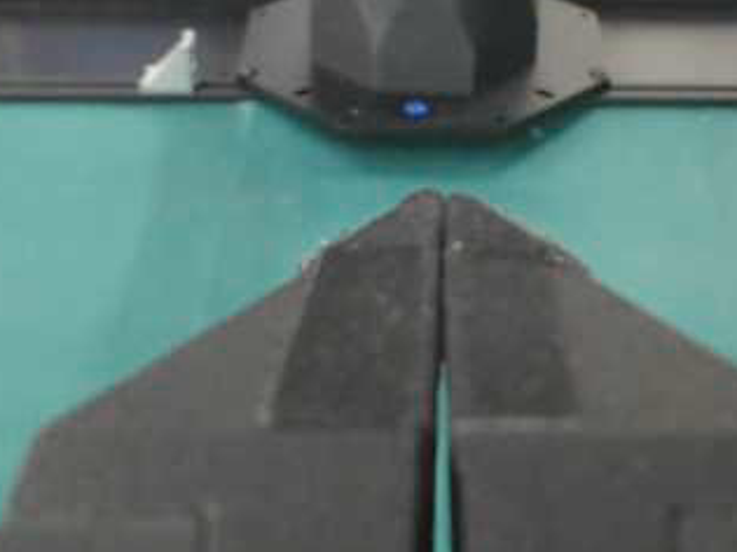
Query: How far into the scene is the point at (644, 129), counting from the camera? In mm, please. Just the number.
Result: 781
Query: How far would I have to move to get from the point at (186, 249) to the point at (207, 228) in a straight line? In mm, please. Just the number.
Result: 19
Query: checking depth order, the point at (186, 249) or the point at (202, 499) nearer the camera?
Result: point at (202, 499)
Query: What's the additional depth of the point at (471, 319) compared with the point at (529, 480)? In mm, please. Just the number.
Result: 30
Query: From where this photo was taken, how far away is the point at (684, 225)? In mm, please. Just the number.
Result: 705
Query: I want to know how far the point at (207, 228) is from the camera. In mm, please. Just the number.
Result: 703
